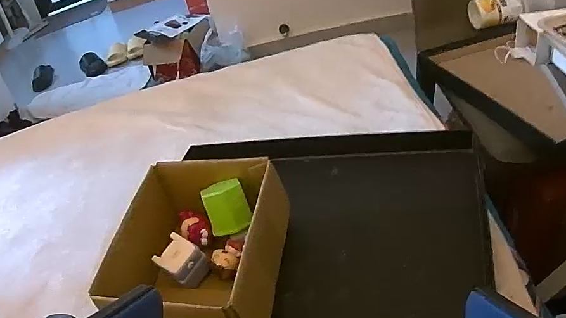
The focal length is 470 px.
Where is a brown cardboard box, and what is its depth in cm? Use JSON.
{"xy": [220, 317], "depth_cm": 37.3}
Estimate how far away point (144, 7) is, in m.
2.675
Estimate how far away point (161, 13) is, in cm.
250.7
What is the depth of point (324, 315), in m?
0.459
